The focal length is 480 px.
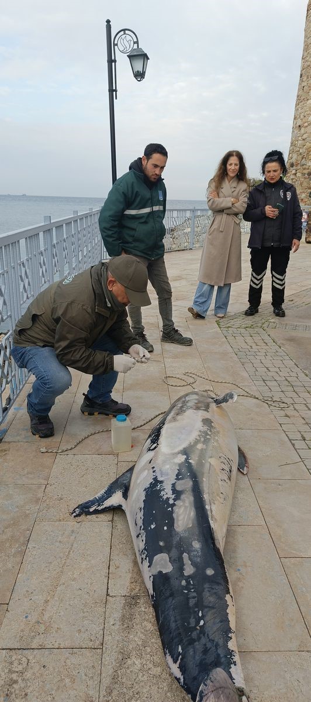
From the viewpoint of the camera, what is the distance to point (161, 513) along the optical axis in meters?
2.31

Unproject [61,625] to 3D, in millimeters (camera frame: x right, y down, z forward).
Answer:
(-411, 1199, 2104)

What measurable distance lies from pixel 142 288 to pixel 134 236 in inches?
89.0

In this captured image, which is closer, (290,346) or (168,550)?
(168,550)

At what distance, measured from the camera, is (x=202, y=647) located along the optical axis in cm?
176

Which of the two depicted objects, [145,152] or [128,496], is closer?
[128,496]

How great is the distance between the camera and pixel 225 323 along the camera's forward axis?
713cm

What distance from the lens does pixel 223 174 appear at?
6551 mm

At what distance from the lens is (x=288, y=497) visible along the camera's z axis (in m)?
3.04

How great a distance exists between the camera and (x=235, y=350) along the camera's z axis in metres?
5.99

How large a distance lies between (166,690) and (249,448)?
1968 millimetres

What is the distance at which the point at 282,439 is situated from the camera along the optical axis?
149 inches

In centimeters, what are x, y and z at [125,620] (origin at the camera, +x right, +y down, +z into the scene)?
(-13, 119, 212)

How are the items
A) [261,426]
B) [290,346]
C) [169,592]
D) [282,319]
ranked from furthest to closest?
[282,319] > [290,346] > [261,426] > [169,592]

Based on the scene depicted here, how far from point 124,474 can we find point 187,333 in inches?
152

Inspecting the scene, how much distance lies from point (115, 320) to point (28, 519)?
157cm

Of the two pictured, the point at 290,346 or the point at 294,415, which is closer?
the point at 294,415

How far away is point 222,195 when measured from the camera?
6.67 metres

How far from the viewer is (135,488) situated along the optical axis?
2664 millimetres

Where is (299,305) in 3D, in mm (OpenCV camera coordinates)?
(2458, -783, 8195)

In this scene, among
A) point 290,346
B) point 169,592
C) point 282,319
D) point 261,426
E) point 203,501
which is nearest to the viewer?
point 169,592

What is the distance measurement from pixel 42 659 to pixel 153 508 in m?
0.78

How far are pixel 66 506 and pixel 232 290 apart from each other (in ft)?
24.7
